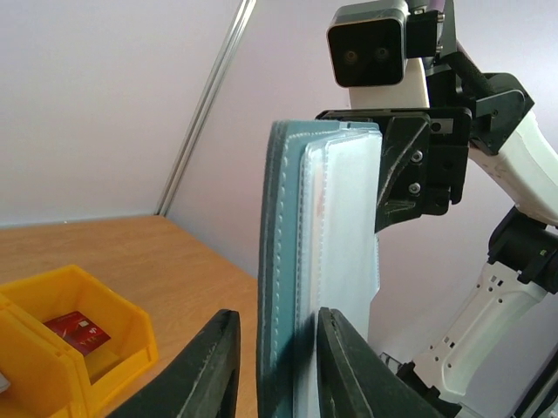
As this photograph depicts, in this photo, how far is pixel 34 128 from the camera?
0.621 m

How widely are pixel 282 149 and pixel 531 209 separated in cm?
43.7

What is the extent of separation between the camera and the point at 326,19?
0.836 meters

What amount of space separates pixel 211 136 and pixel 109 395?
0.722 metres

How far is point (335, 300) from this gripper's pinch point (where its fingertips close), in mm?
26

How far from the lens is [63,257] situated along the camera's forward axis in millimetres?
622

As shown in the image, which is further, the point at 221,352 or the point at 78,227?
the point at 78,227

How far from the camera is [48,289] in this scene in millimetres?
440

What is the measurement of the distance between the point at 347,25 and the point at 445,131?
0.090 metres

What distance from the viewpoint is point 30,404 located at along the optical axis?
353 millimetres

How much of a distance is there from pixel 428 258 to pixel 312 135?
76.9 cm

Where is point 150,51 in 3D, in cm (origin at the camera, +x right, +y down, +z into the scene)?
(-28.0, -34.4, 75.3)

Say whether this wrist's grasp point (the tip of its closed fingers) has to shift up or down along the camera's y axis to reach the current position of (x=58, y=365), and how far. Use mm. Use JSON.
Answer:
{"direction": "down", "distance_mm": 126}

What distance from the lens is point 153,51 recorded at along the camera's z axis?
2.500ft

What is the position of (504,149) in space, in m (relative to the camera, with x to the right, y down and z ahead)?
(0.213, -0.054, 0.316)

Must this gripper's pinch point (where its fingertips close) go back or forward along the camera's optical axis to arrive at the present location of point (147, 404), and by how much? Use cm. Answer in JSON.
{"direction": "back", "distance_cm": 4.3}

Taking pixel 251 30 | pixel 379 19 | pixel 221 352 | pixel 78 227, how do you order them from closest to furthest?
pixel 221 352
pixel 379 19
pixel 78 227
pixel 251 30

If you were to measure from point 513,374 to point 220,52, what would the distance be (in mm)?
1040

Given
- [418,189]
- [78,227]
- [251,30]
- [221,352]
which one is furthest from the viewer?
[251,30]

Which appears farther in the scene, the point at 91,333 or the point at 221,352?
the point at 91,333

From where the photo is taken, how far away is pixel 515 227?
44.5 centimetres

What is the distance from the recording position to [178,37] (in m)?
0.800

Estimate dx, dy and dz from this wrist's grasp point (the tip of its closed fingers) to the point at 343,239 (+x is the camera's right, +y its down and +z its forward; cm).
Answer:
(2.2, -2.3, 1.9)

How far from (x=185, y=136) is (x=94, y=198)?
0.991ft

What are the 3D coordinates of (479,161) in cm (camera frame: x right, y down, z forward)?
(20.9, -4.7, 35.0)

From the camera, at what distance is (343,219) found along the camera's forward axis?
0.370ft

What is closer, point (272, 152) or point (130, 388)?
point (272, 152)
